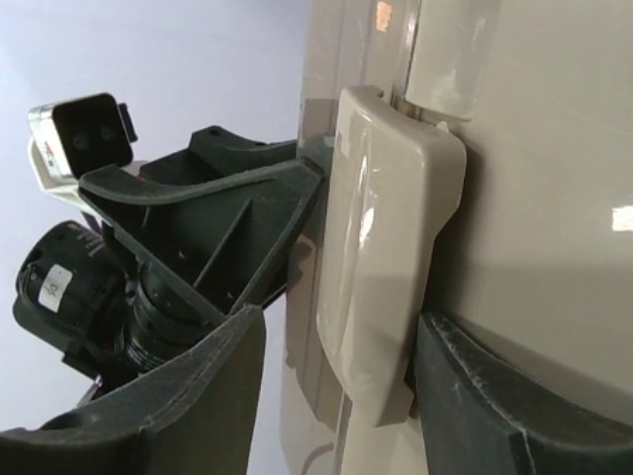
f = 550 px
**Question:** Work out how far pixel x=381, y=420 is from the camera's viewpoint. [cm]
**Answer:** Pixel x=381, y=420 has a depth from the camera of 15.2 centimeters.

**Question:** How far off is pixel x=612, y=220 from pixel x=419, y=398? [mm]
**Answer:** The distance from pixel x=419, y=398 to pixel x=612, y=220 is 67 millimeters.

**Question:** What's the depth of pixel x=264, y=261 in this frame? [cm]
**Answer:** The z-distance from the camera to pixel x=264, y=261 is 23.6 centimeters.

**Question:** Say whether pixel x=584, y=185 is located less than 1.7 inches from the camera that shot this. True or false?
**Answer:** false

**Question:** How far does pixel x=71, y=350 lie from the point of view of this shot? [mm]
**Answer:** Along the camera's viewing axis, pixel x=71, y=350 is 334 millimeters out.

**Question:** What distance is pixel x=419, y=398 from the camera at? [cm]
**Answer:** From the lens, pixel x=419, y=398 is about 13.5 centimeters away.

